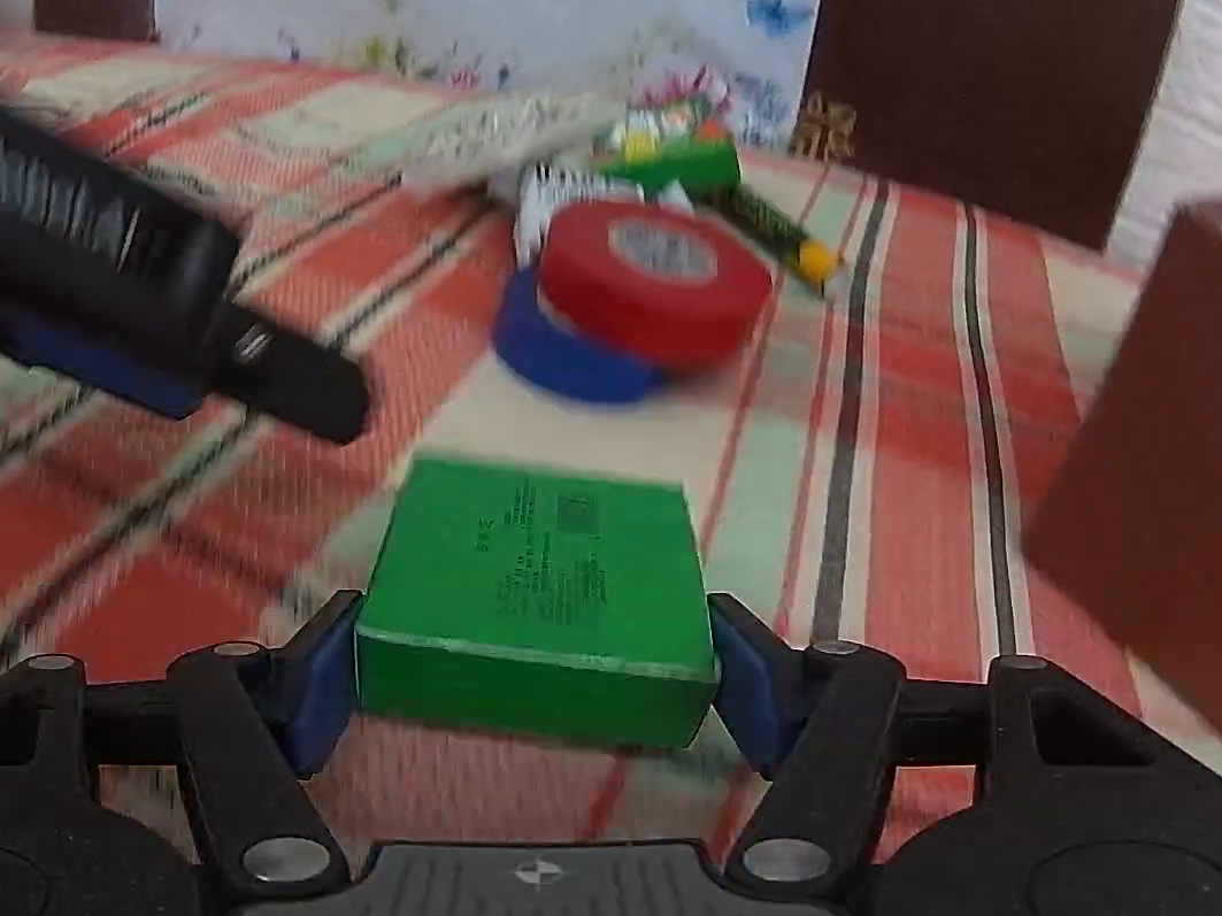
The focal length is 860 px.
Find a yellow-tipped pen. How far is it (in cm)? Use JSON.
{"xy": [782, 229], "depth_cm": 35.0}
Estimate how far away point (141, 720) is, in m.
0.078
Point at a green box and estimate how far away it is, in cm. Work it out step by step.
Position in the image: (535, 585)
Edge pixels: (369, 581), (710, 625)
Span in pixels = √((710 − 369)² + (625 − 581)²) = 344 px
Physical span ≈ 5.1 cm
Depth = focal length × physical span ÷ span in pixels = 860 × 5.1 ÷ 344 = 12.8 cm
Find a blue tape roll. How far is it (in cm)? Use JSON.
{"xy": [569, 361], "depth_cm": 25.1}
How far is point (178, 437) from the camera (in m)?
0.207
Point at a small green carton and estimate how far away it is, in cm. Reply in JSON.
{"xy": [678, 166], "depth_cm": 36.0}
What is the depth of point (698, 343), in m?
0.250
